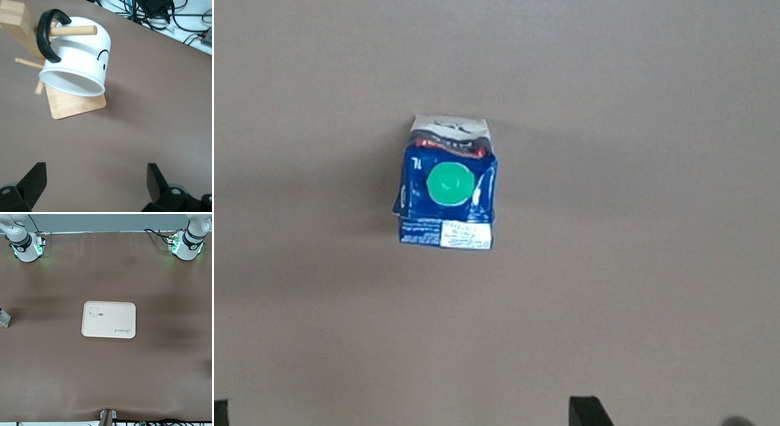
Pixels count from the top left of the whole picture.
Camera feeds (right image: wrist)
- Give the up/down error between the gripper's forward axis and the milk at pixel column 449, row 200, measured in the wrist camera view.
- Up by 2.7 cm.
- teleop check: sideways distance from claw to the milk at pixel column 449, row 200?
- Right by 2.2 cm.
